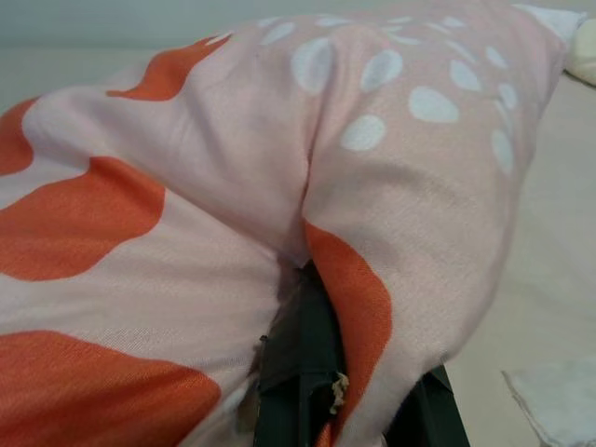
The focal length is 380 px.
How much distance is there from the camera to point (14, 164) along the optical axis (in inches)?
4.29

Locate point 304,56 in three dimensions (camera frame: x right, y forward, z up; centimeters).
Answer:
(0.1, 11.0, 4.7)

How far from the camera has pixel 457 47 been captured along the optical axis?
131 millimetres

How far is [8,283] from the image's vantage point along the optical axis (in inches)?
3.02

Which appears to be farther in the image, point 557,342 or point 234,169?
point 557,342

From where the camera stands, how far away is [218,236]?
99mm

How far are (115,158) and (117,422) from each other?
0.067 meters

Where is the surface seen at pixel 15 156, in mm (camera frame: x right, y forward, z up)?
(-83, 110, 18)

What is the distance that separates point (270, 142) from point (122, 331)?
57 mm

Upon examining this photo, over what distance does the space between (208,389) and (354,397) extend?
0.103ft

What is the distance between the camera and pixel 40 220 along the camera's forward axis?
0.089 metres

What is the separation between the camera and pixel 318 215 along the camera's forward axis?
8.9 centimetres

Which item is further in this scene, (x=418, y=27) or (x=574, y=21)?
(x=574, y=21)

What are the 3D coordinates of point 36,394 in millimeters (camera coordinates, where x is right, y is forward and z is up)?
(-46, 66, -31)

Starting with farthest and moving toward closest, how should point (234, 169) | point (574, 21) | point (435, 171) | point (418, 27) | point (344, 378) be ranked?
point (574, 21)
point (418, 27)
point (234, 169)
point (435, 171)
point (344, 378)

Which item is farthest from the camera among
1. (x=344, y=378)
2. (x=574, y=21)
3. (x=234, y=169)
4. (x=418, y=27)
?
(x=574, y=21)

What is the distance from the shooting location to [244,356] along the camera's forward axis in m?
0.083

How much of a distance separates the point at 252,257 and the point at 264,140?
3.1cm

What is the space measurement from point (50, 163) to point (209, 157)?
0.046m

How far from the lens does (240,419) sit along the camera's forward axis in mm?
76

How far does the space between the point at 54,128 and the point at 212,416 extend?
89 mm

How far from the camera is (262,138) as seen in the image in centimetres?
10.2
